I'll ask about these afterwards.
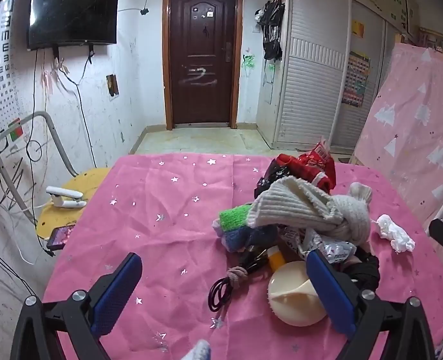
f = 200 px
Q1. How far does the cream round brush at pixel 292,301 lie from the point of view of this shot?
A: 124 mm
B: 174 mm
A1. A

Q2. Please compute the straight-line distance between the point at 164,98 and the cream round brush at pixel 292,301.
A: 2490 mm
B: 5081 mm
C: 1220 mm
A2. A

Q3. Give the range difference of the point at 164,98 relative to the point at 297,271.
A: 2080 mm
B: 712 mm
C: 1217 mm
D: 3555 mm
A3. A

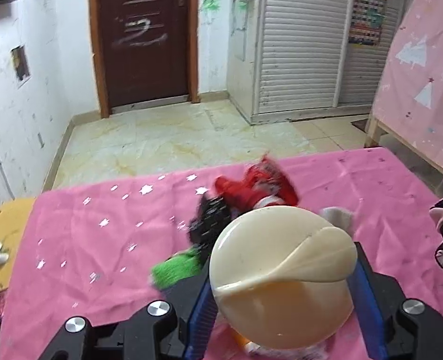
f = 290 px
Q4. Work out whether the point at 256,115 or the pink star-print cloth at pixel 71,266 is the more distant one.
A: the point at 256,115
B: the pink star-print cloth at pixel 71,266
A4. A

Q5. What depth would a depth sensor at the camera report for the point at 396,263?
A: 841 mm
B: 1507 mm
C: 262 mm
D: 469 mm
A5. C

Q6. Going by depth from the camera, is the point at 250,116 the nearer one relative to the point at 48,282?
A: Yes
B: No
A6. B

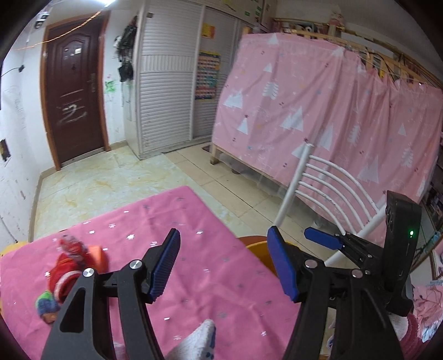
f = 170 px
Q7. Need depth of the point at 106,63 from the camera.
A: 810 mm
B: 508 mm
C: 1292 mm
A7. C

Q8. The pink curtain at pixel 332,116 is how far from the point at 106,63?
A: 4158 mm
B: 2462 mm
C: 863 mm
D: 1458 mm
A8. B

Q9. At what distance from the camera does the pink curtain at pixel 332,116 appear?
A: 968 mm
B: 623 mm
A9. A

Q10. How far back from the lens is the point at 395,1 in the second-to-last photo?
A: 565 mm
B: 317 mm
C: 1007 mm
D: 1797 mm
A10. D

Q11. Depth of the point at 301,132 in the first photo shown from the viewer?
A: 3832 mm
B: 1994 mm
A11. B

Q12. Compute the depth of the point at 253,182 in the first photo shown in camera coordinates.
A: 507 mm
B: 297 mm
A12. B

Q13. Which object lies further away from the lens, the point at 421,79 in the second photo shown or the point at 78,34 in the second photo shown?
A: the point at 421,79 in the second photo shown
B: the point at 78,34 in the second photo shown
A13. B

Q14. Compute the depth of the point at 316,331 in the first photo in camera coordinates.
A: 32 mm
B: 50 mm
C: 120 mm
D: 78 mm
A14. C

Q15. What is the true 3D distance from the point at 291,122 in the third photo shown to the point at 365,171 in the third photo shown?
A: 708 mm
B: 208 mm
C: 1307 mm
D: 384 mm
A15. A

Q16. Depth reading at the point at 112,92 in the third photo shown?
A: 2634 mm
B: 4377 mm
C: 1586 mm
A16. C

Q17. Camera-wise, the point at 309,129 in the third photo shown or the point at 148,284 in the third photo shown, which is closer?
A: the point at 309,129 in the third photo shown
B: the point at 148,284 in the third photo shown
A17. B

